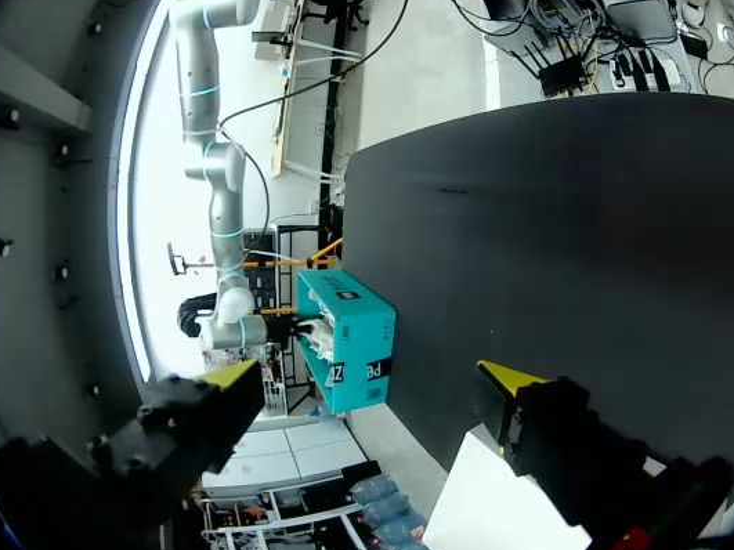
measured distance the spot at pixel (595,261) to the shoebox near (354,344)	527mm
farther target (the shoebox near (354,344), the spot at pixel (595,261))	the shoebox near (354,344)
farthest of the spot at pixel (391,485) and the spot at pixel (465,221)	the spot at pixel (391,485)
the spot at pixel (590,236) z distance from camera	265mm
